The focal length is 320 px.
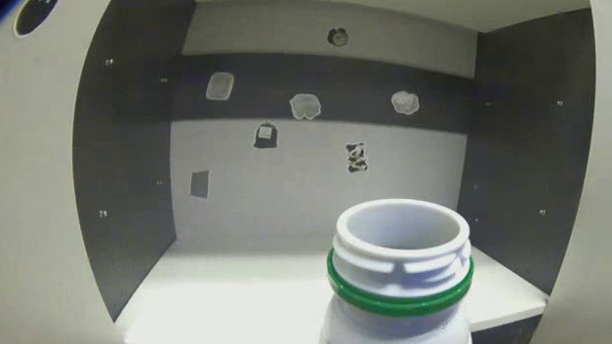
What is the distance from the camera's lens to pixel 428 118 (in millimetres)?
485

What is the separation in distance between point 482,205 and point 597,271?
0.249 metres

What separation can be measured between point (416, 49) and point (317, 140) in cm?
23.9

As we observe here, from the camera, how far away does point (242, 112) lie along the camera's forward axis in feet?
1.513

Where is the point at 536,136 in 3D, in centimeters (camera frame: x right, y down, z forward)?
(28.8, -6.5, 32.1)

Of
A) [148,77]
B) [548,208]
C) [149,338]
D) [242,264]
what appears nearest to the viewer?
[149,338]

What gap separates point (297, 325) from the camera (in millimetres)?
251

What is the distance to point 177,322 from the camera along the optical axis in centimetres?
24.8

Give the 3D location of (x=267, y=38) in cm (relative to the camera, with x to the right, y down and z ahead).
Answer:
(-7.2, -23.4, 44.5)

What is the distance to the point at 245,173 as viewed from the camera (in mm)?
476

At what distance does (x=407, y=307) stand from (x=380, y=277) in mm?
11

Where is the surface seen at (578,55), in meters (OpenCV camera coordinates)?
(0.296, -0.181, 0.240)

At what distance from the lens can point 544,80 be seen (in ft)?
1.001

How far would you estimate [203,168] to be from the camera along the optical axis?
46.9 cm

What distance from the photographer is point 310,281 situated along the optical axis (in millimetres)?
344

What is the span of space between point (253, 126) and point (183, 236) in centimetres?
22.6

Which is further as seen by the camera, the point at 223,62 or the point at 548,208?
the point at 223,62

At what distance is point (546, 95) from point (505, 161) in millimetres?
133

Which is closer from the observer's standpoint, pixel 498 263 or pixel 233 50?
pixel 498 263

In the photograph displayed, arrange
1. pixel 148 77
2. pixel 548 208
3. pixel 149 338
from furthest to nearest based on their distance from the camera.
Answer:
pixel 148 77 → pixel 548 208 → pixel 149 338

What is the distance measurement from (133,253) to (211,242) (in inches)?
6.60

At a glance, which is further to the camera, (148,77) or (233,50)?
(233,50)

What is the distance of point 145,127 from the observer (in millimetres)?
353
